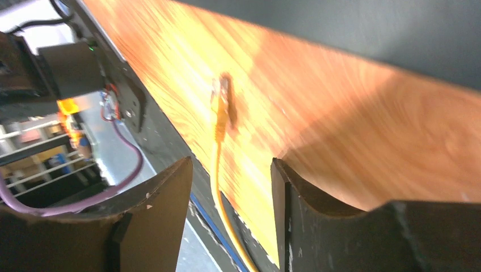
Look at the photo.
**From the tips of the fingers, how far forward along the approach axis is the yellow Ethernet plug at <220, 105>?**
0.040 m

